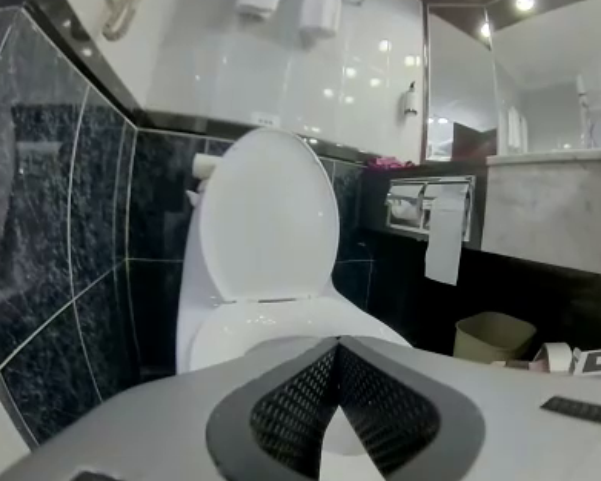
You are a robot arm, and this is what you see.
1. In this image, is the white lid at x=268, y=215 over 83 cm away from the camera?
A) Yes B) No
B
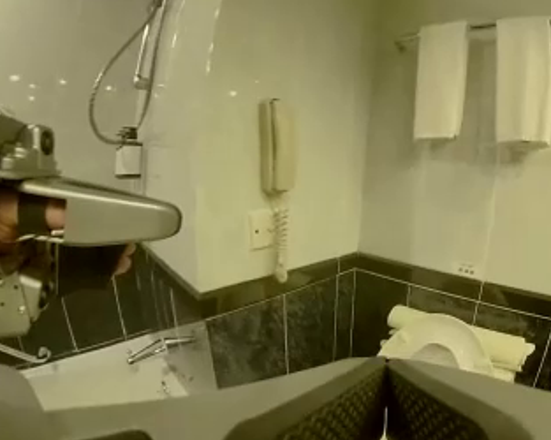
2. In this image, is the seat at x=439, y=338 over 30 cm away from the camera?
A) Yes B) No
A
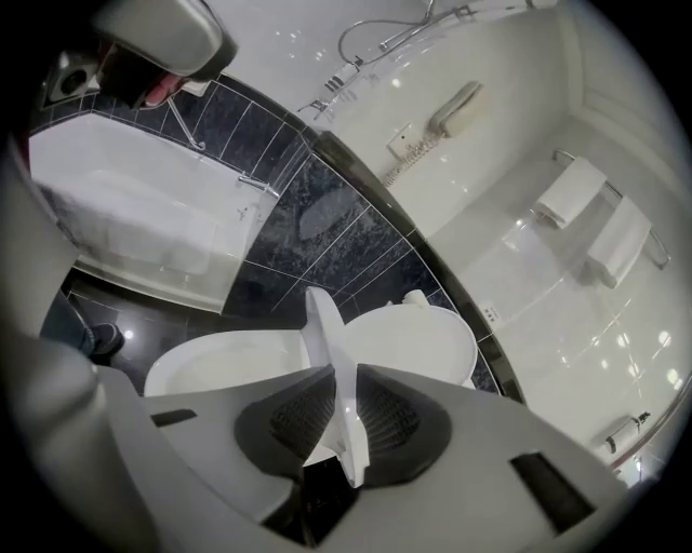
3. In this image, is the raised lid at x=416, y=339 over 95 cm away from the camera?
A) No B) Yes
A
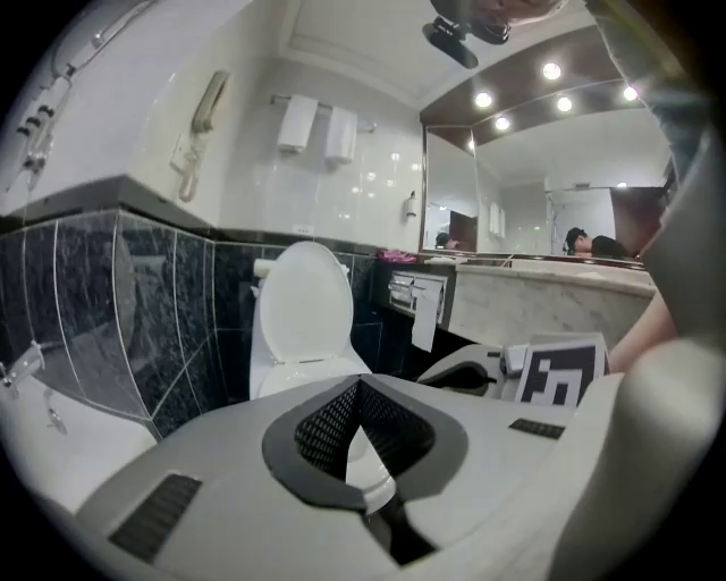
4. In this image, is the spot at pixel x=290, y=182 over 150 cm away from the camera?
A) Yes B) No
B
